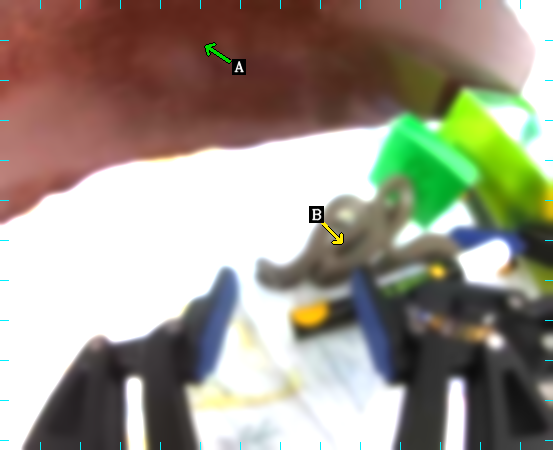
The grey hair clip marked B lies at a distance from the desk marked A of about 4 inches.
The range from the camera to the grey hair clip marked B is 5 inches.
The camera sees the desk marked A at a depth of 4 inches.
